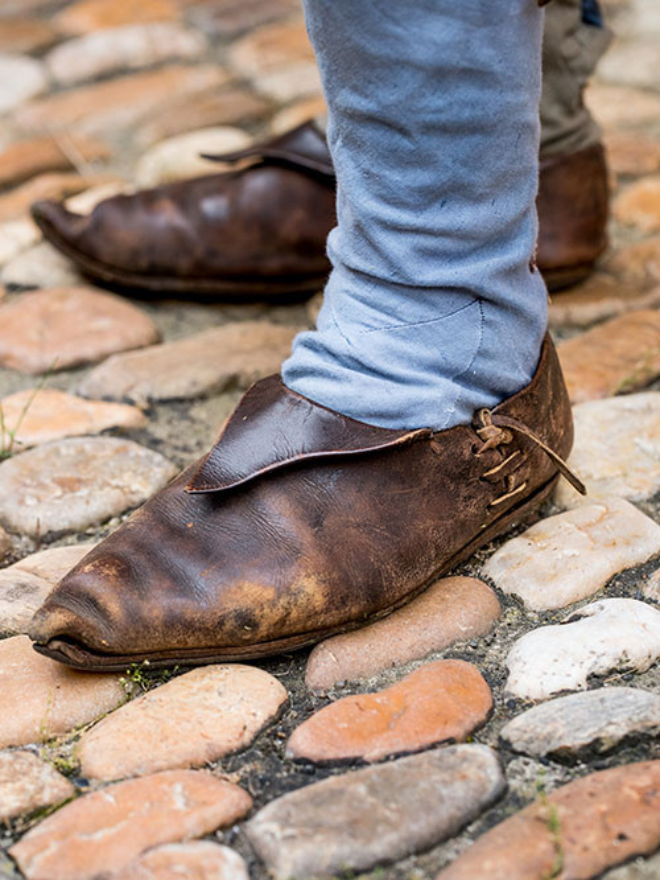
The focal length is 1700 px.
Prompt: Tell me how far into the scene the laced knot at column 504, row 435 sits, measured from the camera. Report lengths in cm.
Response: Roughly 74.0 cm from the viewpoint.

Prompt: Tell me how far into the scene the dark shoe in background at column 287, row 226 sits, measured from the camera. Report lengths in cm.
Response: Roughly 99.3 cm from the viewpoint.

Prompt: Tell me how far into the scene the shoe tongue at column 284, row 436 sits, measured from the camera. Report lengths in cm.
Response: Roughly 71.2 cm from the viewpoint.

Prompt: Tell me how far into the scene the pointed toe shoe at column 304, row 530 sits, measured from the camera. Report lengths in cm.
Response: Roughly 70.9 cm from the viewpoint.

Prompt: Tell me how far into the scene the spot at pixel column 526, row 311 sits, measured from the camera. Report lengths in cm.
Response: Roughly 73.3 cm from the viewpoint.

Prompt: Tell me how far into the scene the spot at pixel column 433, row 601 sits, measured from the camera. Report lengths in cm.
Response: Roughly 73.6 cm from the viewpoint.

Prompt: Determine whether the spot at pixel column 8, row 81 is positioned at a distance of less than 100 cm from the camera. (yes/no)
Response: no

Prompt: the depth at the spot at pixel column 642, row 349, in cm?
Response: About 92.2 cm from the camera.

